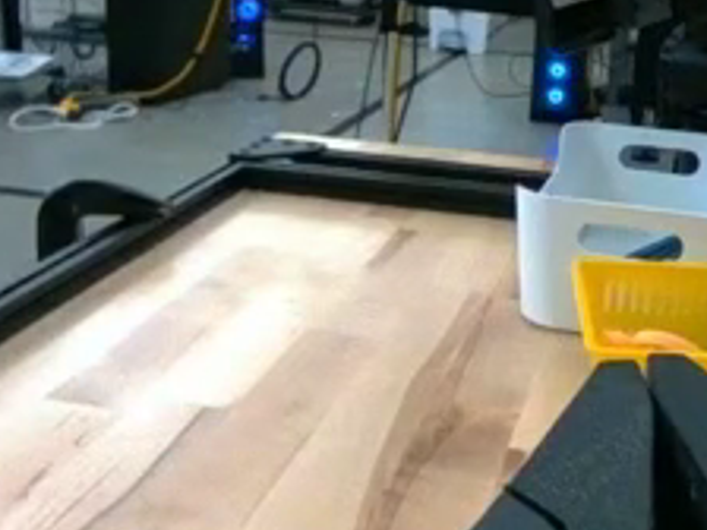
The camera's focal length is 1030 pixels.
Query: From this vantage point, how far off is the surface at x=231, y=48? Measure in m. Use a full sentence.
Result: From the viewpoint of this photo, the surface at x=231, y=48 is 4.267 metres away.
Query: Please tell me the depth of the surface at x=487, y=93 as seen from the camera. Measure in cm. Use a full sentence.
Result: Looking through the camera, the surface at x=487, y=93 is about 413.3 centimetres away.
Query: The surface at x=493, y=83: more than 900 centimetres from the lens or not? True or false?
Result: False
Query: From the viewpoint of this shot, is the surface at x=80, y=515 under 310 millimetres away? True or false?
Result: False
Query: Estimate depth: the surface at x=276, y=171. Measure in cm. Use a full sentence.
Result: The surface at x=276, y=171 appears at a camera distance of 81.8 centimetres.
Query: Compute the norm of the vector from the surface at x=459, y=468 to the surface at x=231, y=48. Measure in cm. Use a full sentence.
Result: The surface at x=459, y=468 and the surface at x=231, y=48 are 397.8 centimetres apart.
